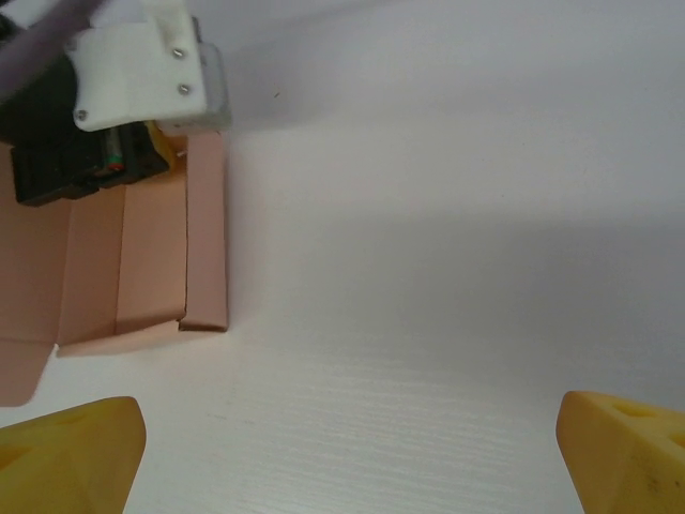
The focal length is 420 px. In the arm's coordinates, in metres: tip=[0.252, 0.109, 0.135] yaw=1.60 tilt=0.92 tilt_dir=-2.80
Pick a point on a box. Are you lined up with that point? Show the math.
Box: at (115, 270)
Where the gripper would land if lowered straight down: (443, 423)
Error right in the image: about -0.223 m
Error up in the image: about 0.106 m
Image right, in the arm's axes = (cos(yaw), sin(yaw)) = (cos(1.60), sin(1.60)) = (-0.029, 1.000)
Image up, in the arm's axes = (-sin(yaw), cos(yaw)) = (-1.000, -0.029)
Move = error right * image right + error up * image up = -0.223 * (-0.029, 1.000) + 0.106 * (-1.000, -0.029) = (-0.100, -0.226) m
Target = tip + move = (0.252, 0.109) + (-0.100, -0.226) = (0.152, -0.117) m
Length of the move = sqrt((-0.100)^2 + (-0.226)^2) = 0.247 m
Lined up (within 0.02 m)? 0.247 >= 0.02, so no
